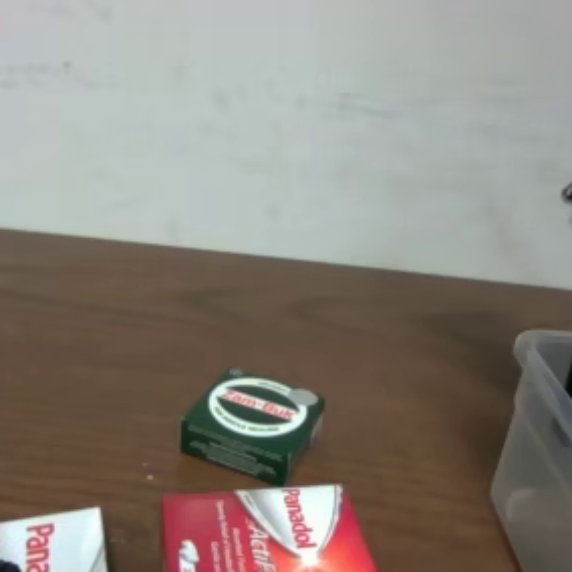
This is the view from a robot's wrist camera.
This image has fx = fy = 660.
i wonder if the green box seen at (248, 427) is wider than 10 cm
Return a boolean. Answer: False
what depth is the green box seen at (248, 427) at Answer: 35.7 cm.
